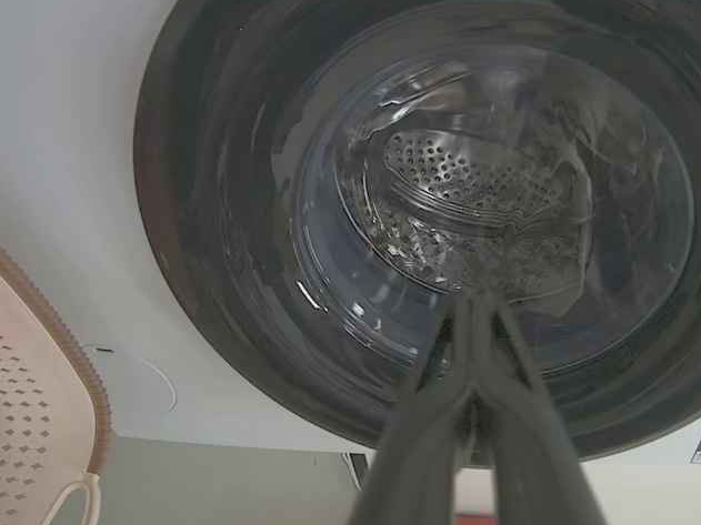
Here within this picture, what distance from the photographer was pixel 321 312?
0.495 metres

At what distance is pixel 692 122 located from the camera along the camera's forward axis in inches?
12.16

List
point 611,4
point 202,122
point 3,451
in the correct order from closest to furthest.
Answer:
point 611,4, point 202,122, point 3,451

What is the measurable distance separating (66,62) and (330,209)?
20.9cm

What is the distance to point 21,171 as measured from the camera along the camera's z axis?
19.73 inches

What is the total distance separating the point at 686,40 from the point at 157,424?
0.673 metres

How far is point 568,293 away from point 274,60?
0.995 feet

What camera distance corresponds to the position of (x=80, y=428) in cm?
53.9

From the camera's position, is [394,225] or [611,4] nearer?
[611,4]

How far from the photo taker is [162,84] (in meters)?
0.377

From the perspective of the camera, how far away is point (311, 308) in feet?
1.615

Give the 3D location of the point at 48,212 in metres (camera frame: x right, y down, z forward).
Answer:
(-0.250, -0.043, 0.522)

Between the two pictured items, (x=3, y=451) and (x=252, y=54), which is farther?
(x=3, y=451)

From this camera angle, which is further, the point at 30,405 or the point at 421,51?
the point at 30,405

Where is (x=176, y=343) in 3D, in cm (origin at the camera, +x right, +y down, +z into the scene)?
(-16.6, 7.9, 59.4)

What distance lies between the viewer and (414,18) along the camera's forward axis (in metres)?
0.327

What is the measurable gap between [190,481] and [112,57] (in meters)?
0.699

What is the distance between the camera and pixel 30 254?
1.846 feet

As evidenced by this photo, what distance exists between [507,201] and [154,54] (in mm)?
268

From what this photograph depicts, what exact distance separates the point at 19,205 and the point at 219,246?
0.633 feet

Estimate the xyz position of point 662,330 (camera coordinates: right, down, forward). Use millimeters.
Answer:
(251, 58, 406)

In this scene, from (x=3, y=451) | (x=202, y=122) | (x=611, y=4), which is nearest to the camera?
(x=611, y=4)

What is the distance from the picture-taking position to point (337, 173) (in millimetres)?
438
